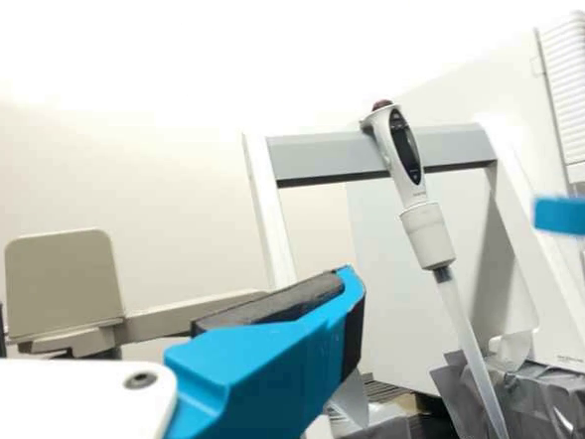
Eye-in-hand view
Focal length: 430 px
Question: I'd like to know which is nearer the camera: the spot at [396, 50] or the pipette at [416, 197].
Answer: the pipette at [416, 197]

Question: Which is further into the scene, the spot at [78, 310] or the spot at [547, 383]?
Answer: the spot at [547, 383]

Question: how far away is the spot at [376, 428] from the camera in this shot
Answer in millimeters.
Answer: 350 mm

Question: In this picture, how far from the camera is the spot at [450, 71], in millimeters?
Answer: 572 mm

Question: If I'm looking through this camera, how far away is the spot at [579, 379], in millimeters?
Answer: 394 mm

